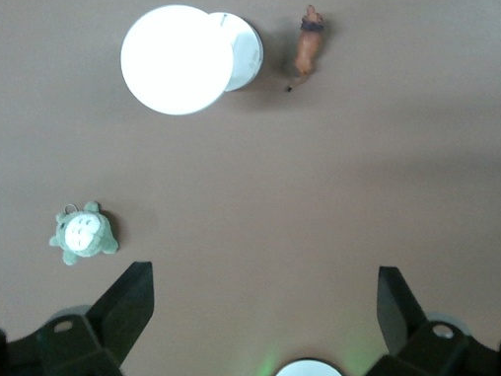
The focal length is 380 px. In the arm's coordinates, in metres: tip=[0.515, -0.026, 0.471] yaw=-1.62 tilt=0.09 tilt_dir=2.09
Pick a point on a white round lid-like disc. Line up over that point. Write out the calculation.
White round lid-like disc: at (176, 55)
Spot straight below the gripper: (305, 142)
Error right in the picture: about -0.124 m
Error up in the picture: about 0.122 m
Picture right, in the arm's axes = (cos(yaw), sin(yaw)) = (cos(-1.62), sin(-1.62)) = (-0.049, -0.999)
Picture up, in the arm's axes = (-sin(yaw), cos(yaw)) = (0.999, -0.049)
Move = error right * picture right + error up * picture up = -0.124 * (-0.049, -0.999) + 0.122 * (0.999, -0.049) = (0.128, 0.118) m
Target = tip + move = (0.515, -0.026) + (0.128, 0.118) = (0.643, 0.092) m
Length of the move = sqrt(0.128^2 + 0.118^2) = 0.174 m
Already lined up (within 0.02 m)? 0.174 >= 0.02, so no
